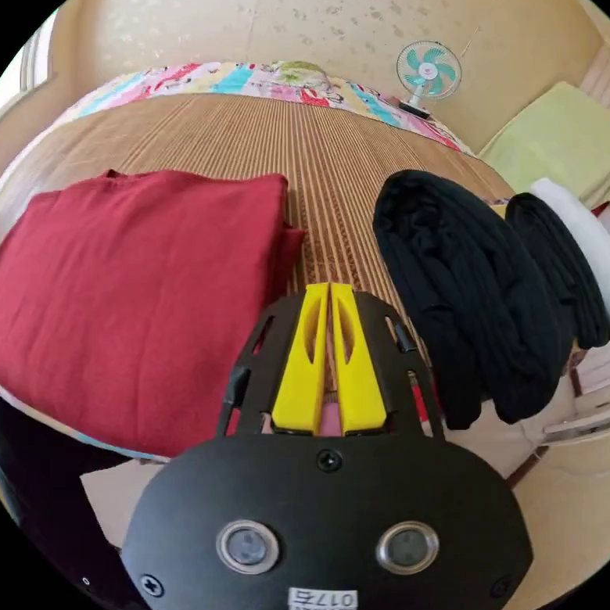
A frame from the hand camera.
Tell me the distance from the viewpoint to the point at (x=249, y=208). 23.1 cm.
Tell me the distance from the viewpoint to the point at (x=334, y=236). 27.6 cm.
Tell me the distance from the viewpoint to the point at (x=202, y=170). 29.2 cm.
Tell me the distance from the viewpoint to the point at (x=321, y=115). 51.6 cm.
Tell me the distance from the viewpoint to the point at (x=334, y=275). 24.8 cm.
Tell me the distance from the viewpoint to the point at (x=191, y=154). 31.0 cm.
